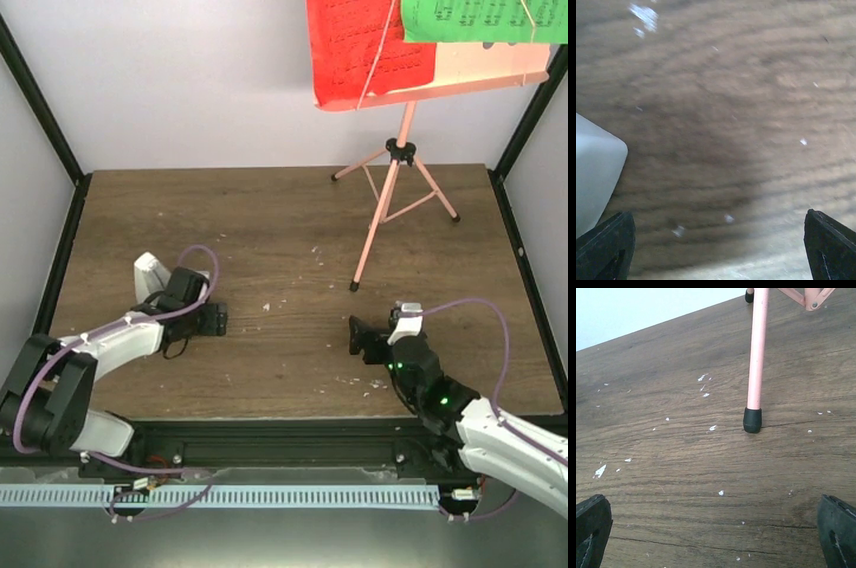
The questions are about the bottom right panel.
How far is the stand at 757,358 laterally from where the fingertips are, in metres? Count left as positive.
-0.041

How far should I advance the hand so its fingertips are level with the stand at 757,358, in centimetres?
15.2

